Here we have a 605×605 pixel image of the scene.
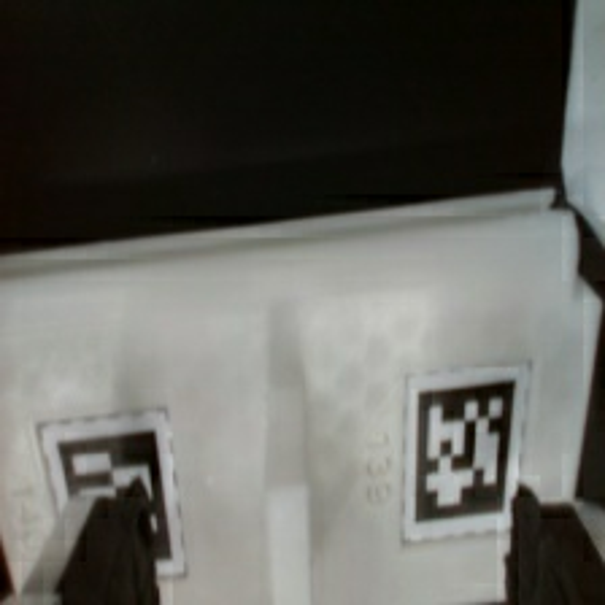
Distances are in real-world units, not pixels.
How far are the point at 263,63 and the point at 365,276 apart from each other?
0.101 feet

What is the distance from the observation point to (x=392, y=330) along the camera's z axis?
85 mm

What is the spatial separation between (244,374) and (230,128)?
0.028 meters

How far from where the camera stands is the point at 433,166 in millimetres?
89

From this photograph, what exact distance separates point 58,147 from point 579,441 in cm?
11.4

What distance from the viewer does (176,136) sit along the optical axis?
0.085 meters

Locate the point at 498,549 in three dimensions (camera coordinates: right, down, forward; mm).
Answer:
(44, 33, 99)

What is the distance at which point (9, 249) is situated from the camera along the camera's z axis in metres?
0.088

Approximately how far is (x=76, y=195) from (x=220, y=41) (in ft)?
0.114

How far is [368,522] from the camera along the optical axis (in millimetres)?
96

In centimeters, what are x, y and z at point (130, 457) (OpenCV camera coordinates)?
(-3.7, 1.9, 8.9)

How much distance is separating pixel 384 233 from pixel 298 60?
0.083 feet

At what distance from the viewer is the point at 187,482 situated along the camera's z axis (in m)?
0.091

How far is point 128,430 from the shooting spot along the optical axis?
87 millimetres

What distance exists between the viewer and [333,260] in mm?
82

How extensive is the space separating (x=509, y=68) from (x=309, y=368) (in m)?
0.052

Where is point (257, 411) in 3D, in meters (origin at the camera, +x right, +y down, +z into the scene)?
(-0.010, 0.013, 0.088)

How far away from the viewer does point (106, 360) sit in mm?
84
